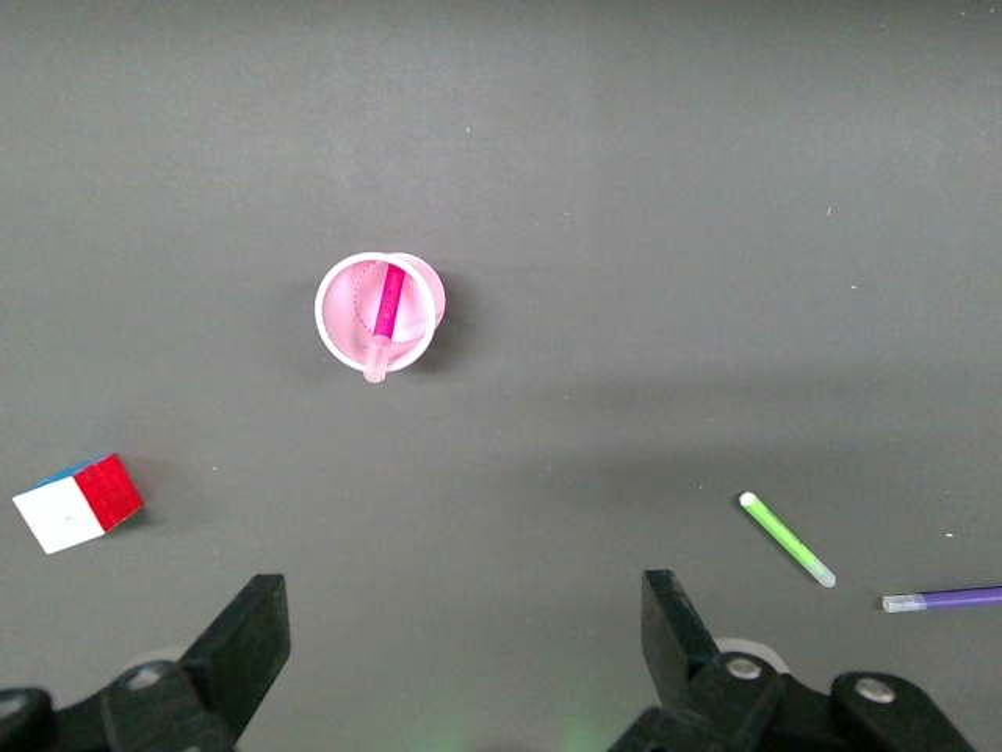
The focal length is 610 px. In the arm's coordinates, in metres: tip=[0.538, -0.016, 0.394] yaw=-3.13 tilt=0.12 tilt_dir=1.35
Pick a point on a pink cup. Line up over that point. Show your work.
Pink cup: at (349, 293)
Spot straight below the gripper: (507, 359)
Offset right in the image ≈ -0.133 m
Offset up in the image ≈ 0.065 m
Image right, in the arm's axes = (cos(yaw), sin(yaw)) = (cos(-3.13), sin(-3.13)) = (-1.000, -0.012)
Image up, in the arm's axes = (-sin(yaw), cos(yaw)) = (0.012, -1.000)
Move = offset right · image right + offset up · image up = -0.133 · (-1.000, -0.012) + 0.065 · (0.012, -1.000) = (0.134, -0.063) m
Target = tip + move = (0.538, -0.016) + (0.134, -0.063) = (0.672, -0.079) m
Distance to move = √(0.134² + (-0.063)²) = 0.148 m
Lined up already (within 0.02 m)? 0.148 ≥ 0.02, so no
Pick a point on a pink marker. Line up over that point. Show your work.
Pink marker: at (378, 361)
Spot straight below the gripper: (507, 359)
Offset right in the image ≈ -0.092 m
Offset up in the image ≈ 0.019 m
Image right, in the arm's axes = (cos(yaw), sin(yaw)) = (cos(-3.13), sin(-3.13)) = (-1.000, -0.012)
Image up, in the arm's axes = (-sin(yaw), cos(yaw)) = (0.012, -1.000)
Move = offset right · image right + offset up · image up = -0.092 · (-1.000, -0.012) + 0.019 · (0.012, -1.000) = (0.092, -0.018) m
Target = tip + move = (0.538, -0.016) + (0.092, -0.018) = (0.630, -0.034) m
Distance to move = √(0.092² + (-0.018)²) = 0.094 m
Lined up already (within 0.02 m)? 0.094 ≥ 0.02, so no
